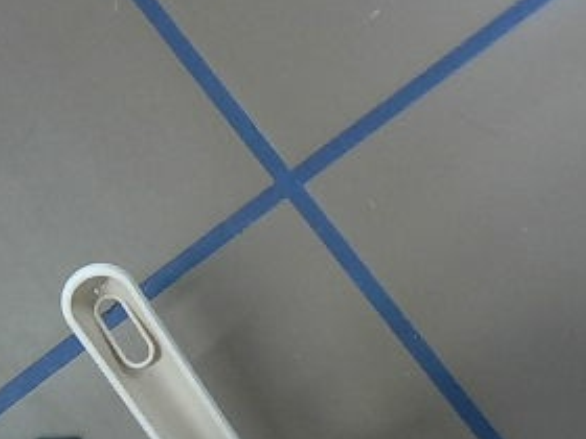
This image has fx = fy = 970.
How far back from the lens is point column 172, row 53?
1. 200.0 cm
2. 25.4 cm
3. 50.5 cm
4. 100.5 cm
3
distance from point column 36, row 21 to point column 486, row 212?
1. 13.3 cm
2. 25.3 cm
2
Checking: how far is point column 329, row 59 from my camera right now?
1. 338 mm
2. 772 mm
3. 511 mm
3
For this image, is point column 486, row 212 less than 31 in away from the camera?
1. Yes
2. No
1
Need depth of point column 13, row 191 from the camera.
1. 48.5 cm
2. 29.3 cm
1
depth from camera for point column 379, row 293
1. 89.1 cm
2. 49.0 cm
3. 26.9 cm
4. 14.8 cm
2
